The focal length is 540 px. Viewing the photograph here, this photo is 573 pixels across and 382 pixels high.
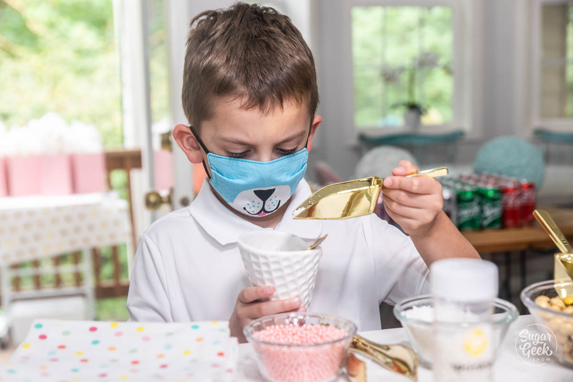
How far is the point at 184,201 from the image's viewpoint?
4.31ft

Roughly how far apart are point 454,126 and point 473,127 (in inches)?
6.0

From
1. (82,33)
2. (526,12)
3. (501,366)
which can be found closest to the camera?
(501,366)

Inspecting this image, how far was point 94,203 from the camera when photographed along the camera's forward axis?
293cm

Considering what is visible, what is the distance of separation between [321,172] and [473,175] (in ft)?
2.26

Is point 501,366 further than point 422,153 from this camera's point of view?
No

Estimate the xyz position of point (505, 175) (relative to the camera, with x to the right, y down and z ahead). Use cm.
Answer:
(91, -6, 222)

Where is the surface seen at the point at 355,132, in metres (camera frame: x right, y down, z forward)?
(0.55, -0.47, 4.30)

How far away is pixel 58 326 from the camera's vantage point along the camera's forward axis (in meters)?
0.56

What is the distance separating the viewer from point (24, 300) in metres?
3.65

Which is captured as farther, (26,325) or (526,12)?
(526,12)

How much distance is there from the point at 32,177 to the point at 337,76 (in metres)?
2.28

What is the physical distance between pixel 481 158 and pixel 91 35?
495 centimetres

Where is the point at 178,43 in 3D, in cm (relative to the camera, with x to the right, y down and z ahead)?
(-24, -33, 121)

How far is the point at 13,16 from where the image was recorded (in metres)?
5.79

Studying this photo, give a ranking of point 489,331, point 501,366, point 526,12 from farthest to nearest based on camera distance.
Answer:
point 526,12 > point 501,366 > point 489,331

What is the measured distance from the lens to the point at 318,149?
13.5 feet

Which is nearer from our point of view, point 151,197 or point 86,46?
point 151,197

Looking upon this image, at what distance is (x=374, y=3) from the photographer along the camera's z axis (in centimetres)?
419

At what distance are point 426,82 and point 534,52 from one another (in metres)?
0.83

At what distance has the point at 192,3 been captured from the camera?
1.13m

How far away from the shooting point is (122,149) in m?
3.67

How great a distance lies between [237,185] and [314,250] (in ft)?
0.77
